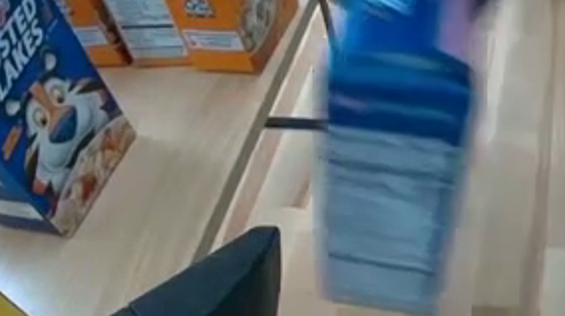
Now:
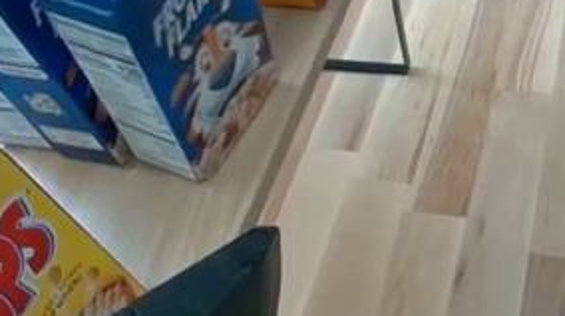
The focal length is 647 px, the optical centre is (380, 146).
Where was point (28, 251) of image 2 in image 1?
out of view
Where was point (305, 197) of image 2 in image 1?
hidden
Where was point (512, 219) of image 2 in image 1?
[455, 271]
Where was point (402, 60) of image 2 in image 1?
hidden
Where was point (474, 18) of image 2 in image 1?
hidden
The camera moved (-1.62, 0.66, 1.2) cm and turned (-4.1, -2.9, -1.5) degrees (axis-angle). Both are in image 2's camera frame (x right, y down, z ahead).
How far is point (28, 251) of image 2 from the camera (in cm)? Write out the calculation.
Same point in image 1: out of view, so can't triangulate
Estimated depth ≈ 20.3 cm
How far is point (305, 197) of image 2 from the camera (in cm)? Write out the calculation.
Same point in image 1: hidden, so can't triangulate
Estimated depth ≈ 47.3 cm
